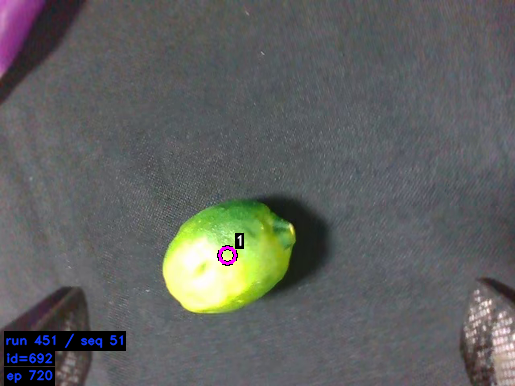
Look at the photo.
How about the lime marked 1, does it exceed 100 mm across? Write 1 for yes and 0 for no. 0
